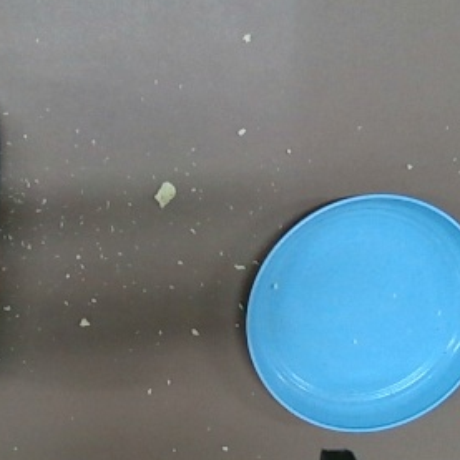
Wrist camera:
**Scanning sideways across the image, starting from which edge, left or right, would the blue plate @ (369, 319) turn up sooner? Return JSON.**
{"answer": "right"}

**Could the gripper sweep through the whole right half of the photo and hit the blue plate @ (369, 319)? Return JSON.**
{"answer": "yes"}

